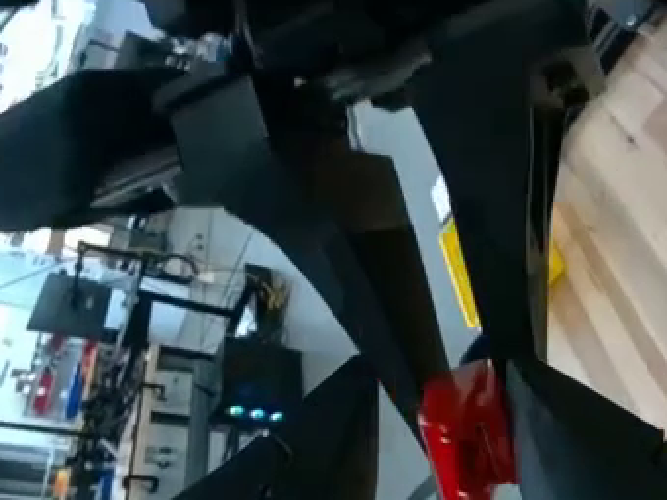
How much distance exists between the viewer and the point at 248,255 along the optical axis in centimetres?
481.5

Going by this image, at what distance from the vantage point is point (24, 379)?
4177 mm

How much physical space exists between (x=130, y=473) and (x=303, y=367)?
107.6cm

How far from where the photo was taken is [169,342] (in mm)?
4197

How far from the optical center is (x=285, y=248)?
13.0 centimetres

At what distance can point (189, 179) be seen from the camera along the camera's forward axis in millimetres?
131

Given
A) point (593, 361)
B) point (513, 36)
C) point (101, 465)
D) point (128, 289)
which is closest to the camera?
point (513, 36)

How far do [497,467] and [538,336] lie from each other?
2.7 centimetres

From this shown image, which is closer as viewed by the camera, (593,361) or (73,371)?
(593,361)

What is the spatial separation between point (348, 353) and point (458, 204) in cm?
315.8

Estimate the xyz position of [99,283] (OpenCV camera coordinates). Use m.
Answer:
(-1.460, 0.215, 4.157)

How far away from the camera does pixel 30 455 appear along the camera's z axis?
13.229 ft

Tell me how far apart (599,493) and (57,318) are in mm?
4234

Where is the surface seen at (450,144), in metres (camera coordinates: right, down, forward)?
(0.021, -0.018, 0.111)

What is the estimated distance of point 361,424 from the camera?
0.256 ft

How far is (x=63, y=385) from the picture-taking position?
4.173 meters

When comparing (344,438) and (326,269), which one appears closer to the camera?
(344,438)

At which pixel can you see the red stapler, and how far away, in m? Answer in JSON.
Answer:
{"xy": [467, 448], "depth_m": 0.106}
